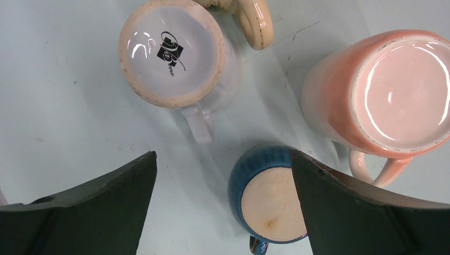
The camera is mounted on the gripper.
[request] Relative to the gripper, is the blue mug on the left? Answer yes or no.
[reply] no
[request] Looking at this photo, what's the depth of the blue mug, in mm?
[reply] 179
